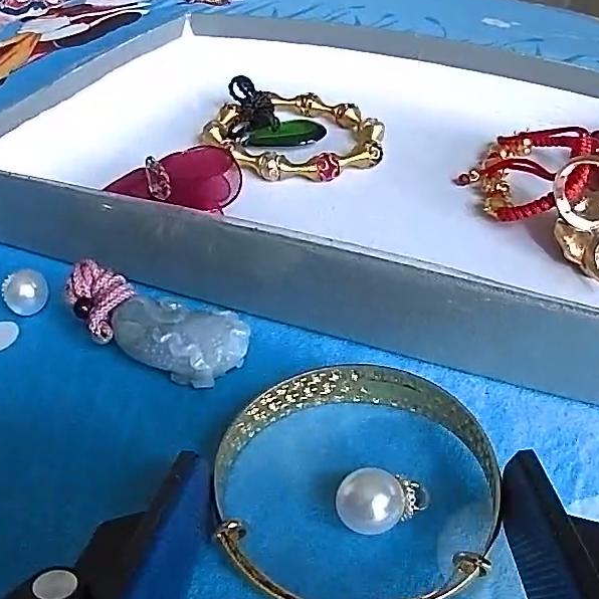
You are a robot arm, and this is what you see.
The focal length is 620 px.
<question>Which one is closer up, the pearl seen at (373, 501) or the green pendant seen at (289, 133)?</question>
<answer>the pearl</answer>
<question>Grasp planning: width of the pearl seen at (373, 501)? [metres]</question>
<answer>about 0.014 metres</answer>
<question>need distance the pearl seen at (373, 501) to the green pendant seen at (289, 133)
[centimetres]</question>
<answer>about 16.0 centimetres</answer>
